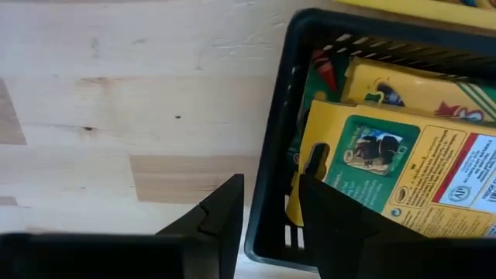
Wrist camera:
(1) In normalised coordinates running from -1 at the left edge to +1 at the right edge, is the black basket at 455,53's horizontal coordinate positive or negative?
Solution: Positive.
(2) If the camera pans steadily, which direction, left or right, keeps the yellow-green crayon box at 411,162 in view the longest?
Solution: Right.
